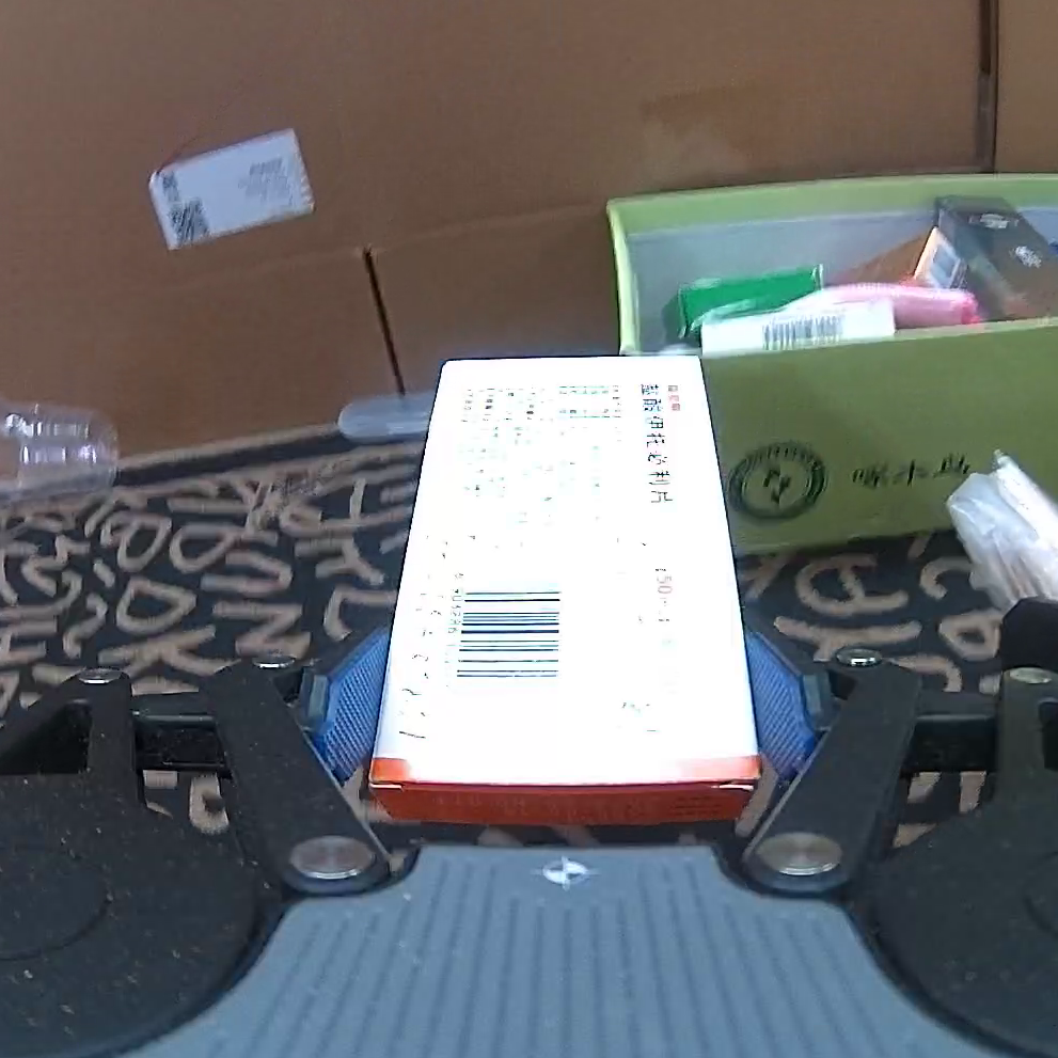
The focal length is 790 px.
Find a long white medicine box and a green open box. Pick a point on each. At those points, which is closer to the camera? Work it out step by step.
Long white medicine box: at (565, 565), depth ≈ 13.8 cm
Green open box: at (949, 415), depth ≈ 24.6 cm
Depths: 13.8 < 24.6
Answer: long white medicine box
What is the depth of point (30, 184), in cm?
32.6
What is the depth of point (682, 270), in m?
0.37
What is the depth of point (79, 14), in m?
0.29
